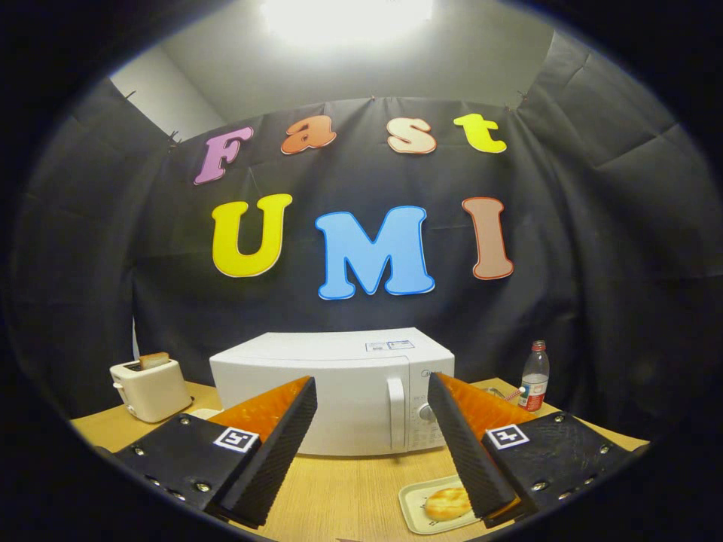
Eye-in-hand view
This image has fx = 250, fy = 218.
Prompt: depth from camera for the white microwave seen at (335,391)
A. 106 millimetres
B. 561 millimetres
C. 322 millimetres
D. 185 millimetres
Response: C.

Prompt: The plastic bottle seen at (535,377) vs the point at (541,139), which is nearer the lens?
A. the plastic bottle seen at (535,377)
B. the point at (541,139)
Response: A.

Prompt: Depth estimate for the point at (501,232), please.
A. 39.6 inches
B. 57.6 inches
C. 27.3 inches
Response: C.

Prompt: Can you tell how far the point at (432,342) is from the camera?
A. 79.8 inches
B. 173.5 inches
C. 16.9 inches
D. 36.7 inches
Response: C.

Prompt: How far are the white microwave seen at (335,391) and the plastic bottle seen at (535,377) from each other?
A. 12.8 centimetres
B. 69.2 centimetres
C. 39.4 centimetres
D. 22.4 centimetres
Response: C.

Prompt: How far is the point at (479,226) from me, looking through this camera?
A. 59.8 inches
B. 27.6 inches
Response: B.

